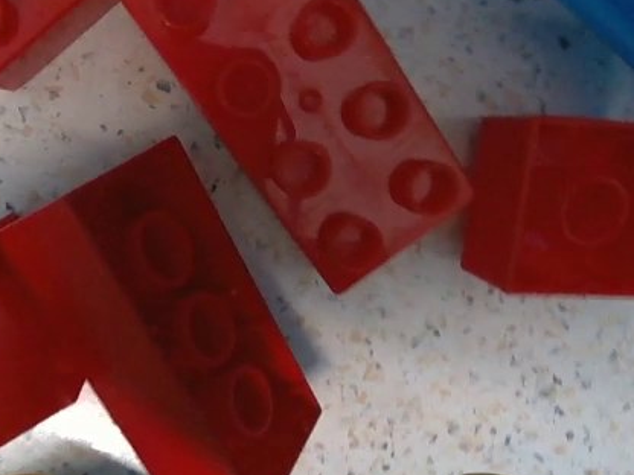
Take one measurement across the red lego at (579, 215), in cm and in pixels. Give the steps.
Real size ≈ 3.1 cm
Edge pixels: (575, 293), (586, 120)
Apparent size = √((586 - 575)² + (293 - 120)²) = 173 px
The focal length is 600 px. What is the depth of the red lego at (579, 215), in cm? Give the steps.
Depth = focal length × real size / apparent size = 600 × 3.1 / 173 = 10.8 cm
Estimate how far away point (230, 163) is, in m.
0.120
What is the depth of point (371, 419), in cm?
13.8
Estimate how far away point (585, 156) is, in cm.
10.2
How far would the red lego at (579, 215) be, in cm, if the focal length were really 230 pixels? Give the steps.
Depth = focal length × real size / apparent size = 230 × 3.1 / 173 = 4.1 cm
